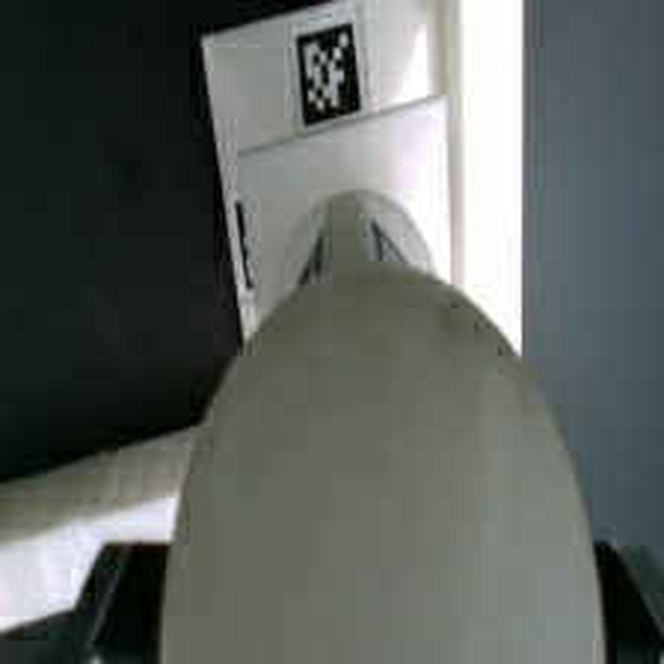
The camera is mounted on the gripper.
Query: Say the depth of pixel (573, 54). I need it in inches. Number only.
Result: 7.3
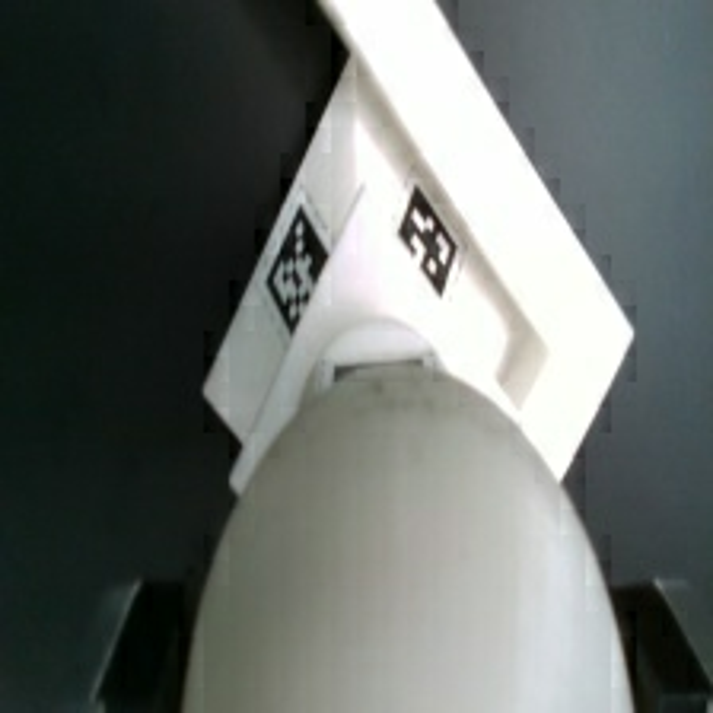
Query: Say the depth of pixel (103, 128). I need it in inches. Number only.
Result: 7.1
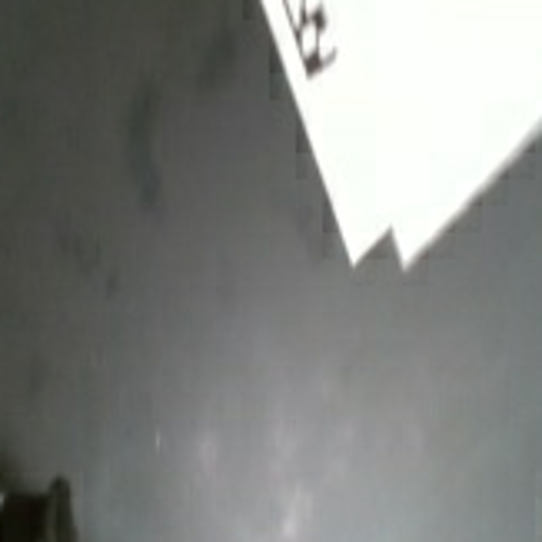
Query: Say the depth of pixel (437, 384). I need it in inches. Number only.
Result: 7.1
